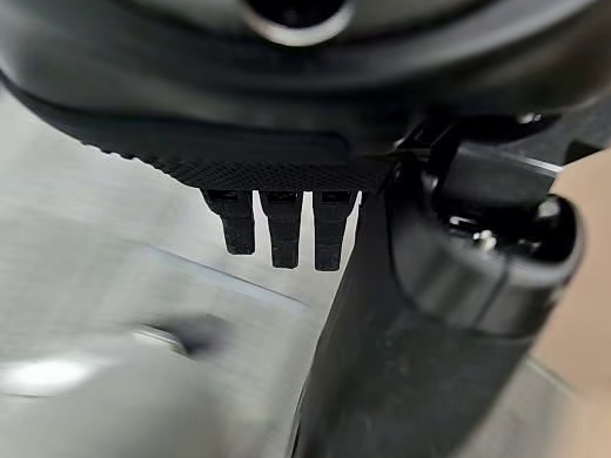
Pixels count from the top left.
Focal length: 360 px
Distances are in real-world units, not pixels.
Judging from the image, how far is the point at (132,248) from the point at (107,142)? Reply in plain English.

The distance of the point at (132,248) from the point at (107,142) is about 22 inches.

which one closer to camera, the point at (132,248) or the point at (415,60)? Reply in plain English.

In this photo, of the point at (132,248) and the point at (415,60), the one closer to the camera is the point at (415,60).

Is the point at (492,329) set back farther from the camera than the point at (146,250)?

No

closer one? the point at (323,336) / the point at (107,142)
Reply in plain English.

Of the point at (107,142) and the point at (323,336), the one nearer the lens is the point at (107,142).

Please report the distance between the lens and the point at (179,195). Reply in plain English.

The range from the camera to the point at (179,195) is 24 inches.

